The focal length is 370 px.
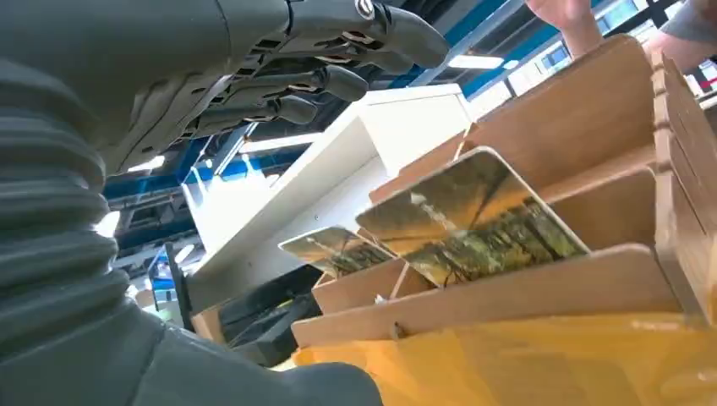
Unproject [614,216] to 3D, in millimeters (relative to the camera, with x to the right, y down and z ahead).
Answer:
(74, 2, 108)

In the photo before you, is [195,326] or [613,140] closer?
[613,140]

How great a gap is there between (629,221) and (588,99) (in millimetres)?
105

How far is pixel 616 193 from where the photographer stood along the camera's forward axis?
10.5 cm

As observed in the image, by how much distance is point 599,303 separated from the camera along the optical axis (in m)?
0.09

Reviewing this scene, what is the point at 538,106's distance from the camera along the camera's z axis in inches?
7.84

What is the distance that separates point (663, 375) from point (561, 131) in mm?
142

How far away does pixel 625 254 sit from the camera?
0.09 metres

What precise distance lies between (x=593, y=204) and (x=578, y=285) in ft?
0.10

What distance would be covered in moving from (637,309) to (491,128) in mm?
150

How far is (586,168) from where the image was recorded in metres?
0.20

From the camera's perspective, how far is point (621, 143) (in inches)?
7.15

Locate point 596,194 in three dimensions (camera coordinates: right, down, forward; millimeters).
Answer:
(69, -5, 109)

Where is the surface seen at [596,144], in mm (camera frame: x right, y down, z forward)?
(120, -34, 188)

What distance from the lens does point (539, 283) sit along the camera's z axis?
0.10 meters

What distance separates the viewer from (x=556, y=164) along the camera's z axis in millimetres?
203

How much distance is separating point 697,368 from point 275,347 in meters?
0.48

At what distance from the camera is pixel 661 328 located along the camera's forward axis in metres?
0.08

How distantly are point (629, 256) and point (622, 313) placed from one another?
0.59 inches
